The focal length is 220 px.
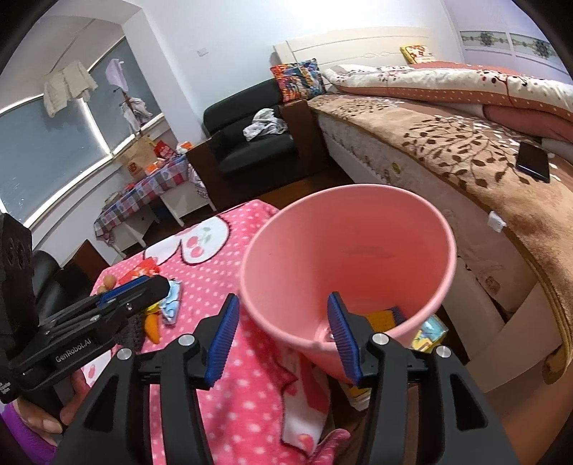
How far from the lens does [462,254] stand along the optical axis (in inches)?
13.36

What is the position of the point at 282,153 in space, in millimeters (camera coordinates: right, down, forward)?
(-17, -591, 1378)

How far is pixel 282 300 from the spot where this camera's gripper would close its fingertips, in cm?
14.8

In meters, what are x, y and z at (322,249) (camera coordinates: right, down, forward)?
(0.057, 0.010, 0.329)

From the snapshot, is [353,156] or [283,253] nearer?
[283,253]

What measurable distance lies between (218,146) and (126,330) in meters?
1.53

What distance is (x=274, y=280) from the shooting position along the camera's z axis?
0.27m

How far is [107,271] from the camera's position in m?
0.46

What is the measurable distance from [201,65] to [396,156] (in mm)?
2034

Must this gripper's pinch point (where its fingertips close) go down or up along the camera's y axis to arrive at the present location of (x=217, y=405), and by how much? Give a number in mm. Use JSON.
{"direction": "down", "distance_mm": 110}

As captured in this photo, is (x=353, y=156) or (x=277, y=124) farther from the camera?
(x=277, y=124)

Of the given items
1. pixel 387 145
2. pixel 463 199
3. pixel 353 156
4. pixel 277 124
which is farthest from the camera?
pixel 277 124

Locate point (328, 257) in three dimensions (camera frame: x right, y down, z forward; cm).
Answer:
(6.7, 2.2, 33.8)

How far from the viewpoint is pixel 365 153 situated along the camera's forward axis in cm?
72.8

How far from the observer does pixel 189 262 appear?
35.5 centimetres

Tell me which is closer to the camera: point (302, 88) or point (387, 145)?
point (387, 145)

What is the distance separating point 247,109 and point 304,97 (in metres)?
0.49

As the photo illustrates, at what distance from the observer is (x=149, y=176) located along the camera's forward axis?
1471 mm

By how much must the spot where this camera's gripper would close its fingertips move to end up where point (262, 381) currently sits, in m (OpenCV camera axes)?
(-0.021, 0.089, 0.042)

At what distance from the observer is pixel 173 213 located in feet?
5.56

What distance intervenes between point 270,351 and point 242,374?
0.165ft

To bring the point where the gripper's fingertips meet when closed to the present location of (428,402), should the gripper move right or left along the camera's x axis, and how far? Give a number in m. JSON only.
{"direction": "right", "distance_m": 0.050}

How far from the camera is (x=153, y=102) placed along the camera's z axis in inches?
61.86

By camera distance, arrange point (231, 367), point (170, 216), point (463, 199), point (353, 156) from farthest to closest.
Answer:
point (170, 216) > point (353, 156) > point (463, 199) > point (231, 367)

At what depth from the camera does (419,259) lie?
0.793 ft

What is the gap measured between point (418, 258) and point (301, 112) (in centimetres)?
130.9

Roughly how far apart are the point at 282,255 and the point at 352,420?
414 mm
